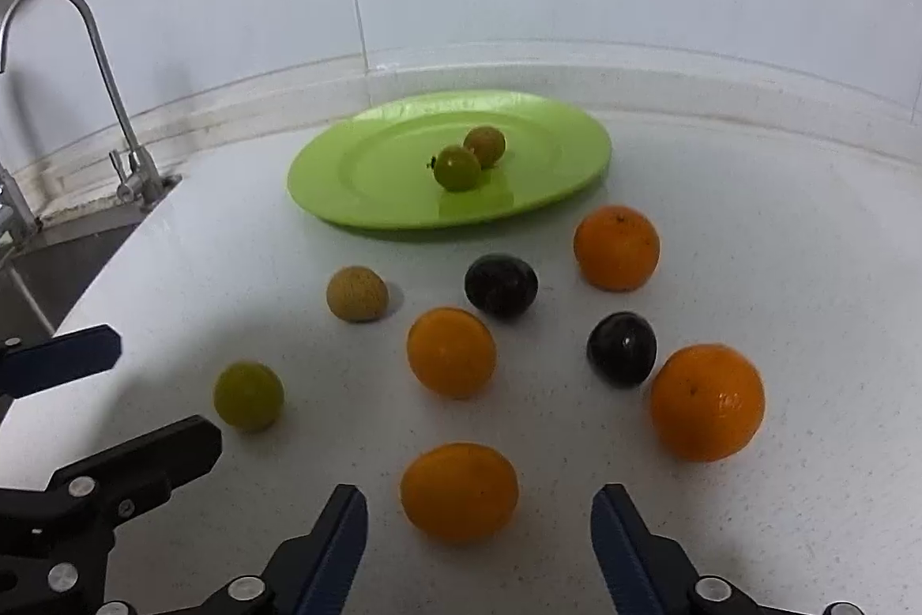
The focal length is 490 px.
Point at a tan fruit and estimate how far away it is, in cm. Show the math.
Location: (358, 292)
Opposite edges: (357, 265), (357, 322)
Size in pixels = 322 - 265 = 57 px
Real size ≈ 2.5 cm
Depth = focal length * real size / size in pixels = 490 * 2.5 / 57 = 21.5 cm
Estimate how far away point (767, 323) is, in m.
0.202
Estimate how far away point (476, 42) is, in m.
0.361
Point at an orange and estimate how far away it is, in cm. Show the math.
Location: (461, 492)
Opposite edges: (401, 503), (518, 484)
Size in pixels = sqrt((518 - 401)^2 + (503 - 484)^2) = 119 px
Real size ≈ 3.5 cm
Depth = focal length * real size / size in pixels = 490 * 3.5 / 119 = 14.4 cm
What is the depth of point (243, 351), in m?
0.213
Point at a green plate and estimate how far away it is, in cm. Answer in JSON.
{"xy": [377, 190], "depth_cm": 29.2}
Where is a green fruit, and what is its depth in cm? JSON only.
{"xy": [249, 394], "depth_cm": 16.9}
